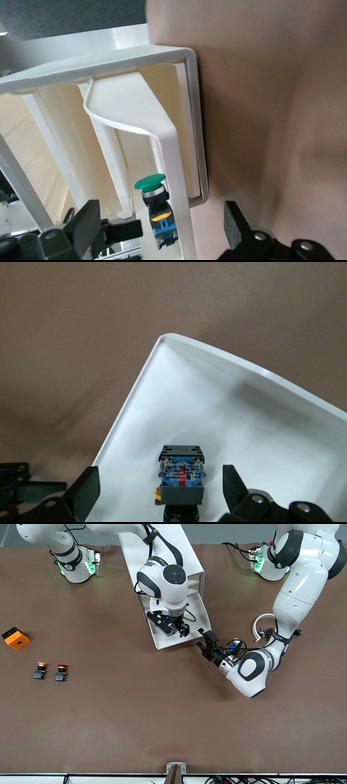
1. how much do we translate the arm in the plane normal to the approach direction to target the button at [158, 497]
left 0.1 in; down 0.9 in
